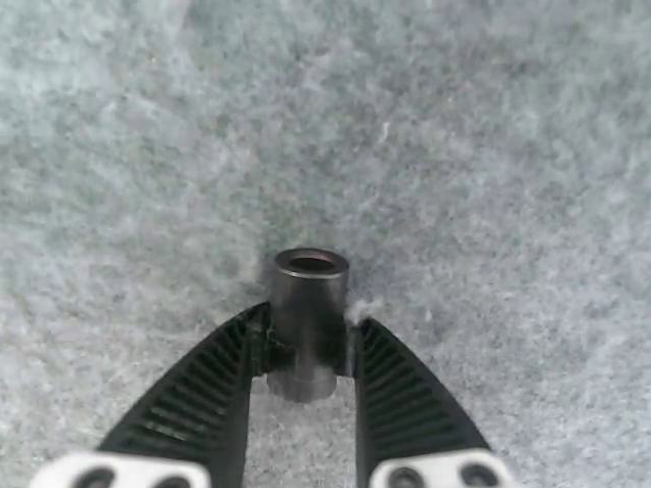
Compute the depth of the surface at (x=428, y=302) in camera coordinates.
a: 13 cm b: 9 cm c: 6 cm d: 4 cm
a
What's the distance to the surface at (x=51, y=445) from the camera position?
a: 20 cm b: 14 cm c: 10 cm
b
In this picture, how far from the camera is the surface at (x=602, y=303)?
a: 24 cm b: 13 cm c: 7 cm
b
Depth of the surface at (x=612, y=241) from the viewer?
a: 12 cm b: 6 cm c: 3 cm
a
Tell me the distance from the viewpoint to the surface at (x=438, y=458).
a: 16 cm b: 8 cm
b
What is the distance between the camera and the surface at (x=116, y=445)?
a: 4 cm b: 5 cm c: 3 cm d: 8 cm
d
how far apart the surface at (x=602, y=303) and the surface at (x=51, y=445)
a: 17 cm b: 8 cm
a
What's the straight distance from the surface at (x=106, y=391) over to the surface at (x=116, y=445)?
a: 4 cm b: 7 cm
b
